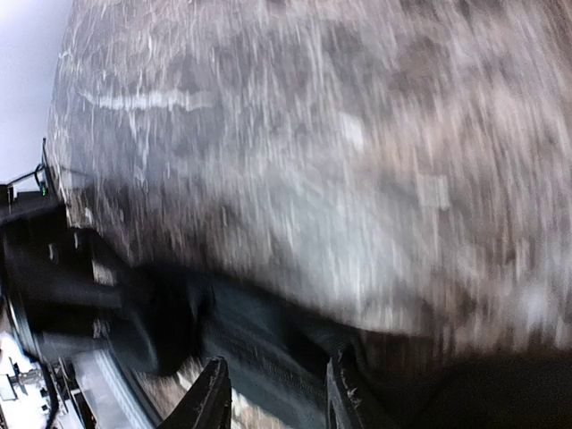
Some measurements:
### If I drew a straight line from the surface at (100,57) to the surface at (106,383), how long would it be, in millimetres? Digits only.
394

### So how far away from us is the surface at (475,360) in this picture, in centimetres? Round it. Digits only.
7

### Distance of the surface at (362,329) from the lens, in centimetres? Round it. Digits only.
9

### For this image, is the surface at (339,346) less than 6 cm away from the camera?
no

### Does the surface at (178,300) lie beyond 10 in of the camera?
no

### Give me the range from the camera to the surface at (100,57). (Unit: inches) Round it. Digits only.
9

